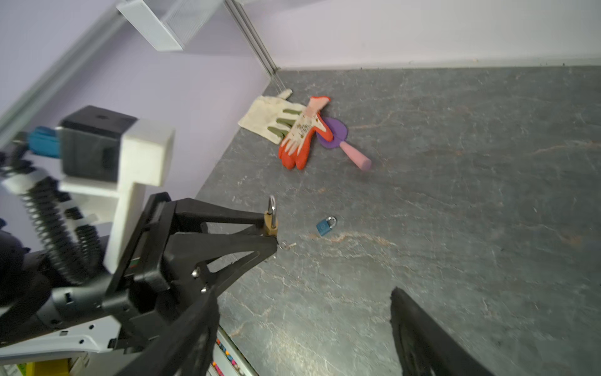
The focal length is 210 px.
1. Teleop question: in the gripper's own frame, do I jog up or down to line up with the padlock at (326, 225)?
Down.
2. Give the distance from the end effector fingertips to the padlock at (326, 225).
~34.5 centimeters.
